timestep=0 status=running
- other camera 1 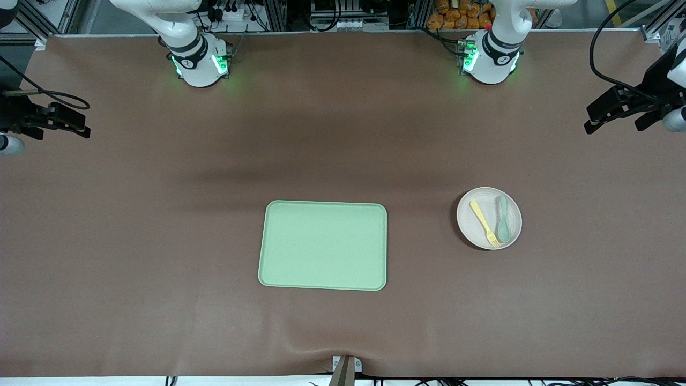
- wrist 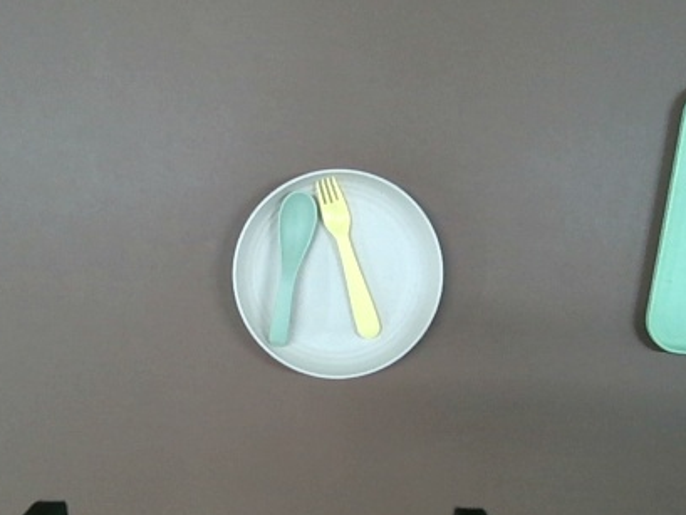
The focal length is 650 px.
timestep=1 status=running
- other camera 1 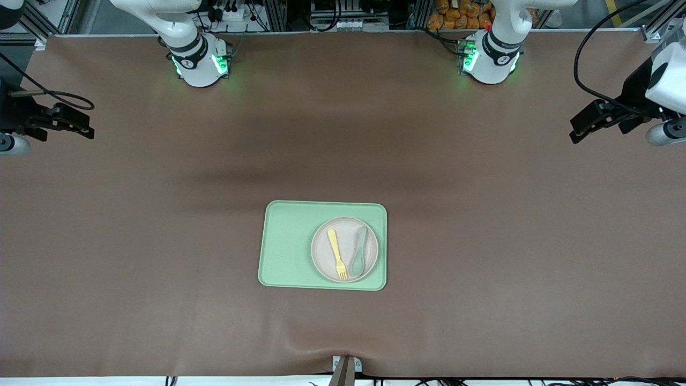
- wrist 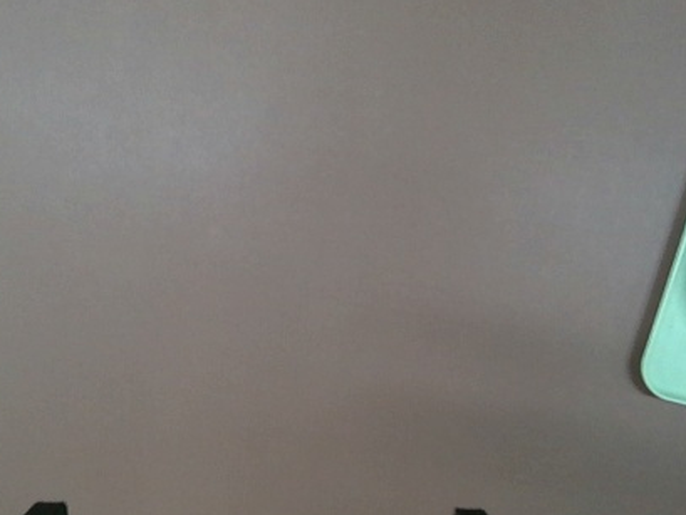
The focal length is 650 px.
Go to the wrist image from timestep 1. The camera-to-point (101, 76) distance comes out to 60.7 centimetres.
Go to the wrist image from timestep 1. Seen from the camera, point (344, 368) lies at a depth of 63.5 centimetres.
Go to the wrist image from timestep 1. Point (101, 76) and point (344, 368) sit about 36.2 centimetres from each other.
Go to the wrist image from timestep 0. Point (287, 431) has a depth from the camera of 64.2 centimetres.
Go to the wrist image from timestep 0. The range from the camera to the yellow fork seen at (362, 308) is 63.3 centimetres.
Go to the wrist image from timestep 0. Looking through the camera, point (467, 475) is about 65.8 centimetres away.
